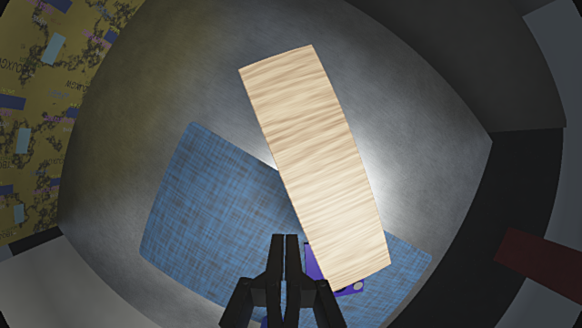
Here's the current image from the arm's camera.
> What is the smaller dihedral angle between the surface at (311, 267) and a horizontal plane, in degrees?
0
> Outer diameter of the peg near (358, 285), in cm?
1.9
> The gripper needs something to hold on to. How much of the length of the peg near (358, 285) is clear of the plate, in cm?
0.6
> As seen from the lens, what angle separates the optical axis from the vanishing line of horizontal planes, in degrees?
86
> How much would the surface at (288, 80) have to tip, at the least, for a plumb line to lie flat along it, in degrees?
90
